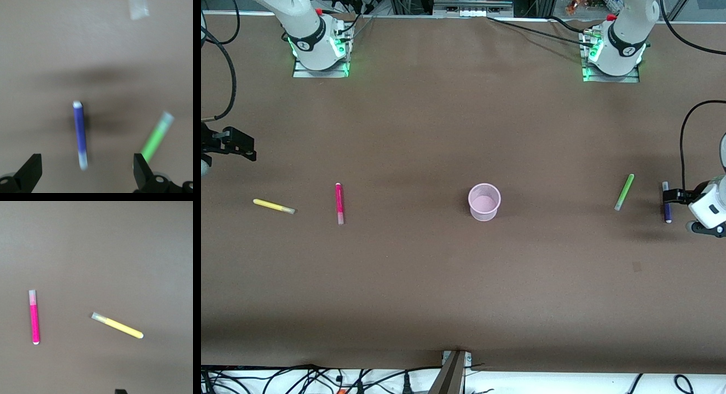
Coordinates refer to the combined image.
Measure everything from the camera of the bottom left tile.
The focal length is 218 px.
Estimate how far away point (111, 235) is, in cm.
48.6
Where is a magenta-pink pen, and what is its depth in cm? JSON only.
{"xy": [35, 317], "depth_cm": 51.5}
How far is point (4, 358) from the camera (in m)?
0.551
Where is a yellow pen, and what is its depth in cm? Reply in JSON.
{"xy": [118, 325], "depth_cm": 51.6}
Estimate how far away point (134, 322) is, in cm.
52.1
